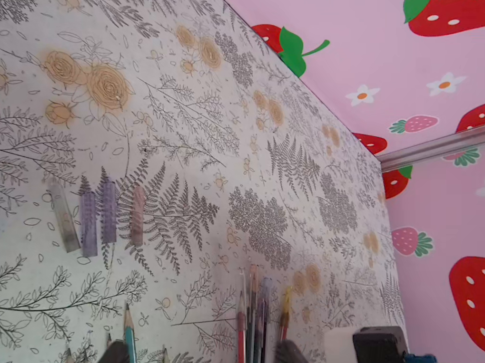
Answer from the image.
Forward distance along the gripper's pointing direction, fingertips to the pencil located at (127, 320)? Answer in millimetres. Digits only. 109
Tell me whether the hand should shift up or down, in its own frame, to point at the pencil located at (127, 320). down
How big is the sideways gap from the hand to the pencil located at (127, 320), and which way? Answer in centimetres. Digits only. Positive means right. -6.1
